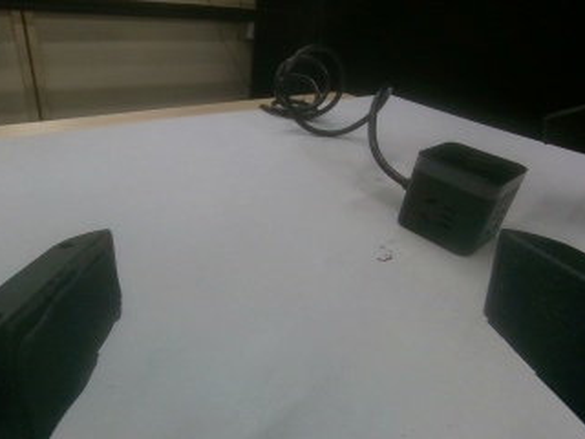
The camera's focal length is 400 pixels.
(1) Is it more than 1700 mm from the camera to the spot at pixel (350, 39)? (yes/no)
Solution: No.
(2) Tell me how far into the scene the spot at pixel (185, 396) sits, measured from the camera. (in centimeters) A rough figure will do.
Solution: 16 cm.
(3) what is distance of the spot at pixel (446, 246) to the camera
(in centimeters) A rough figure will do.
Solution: 29 cm.
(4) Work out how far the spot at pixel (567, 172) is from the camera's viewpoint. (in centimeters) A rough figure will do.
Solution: 48 cm.
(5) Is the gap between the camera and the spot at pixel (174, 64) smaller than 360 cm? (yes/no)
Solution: Yes.
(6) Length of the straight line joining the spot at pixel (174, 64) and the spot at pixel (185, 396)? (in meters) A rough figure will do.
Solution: 1.59 m.
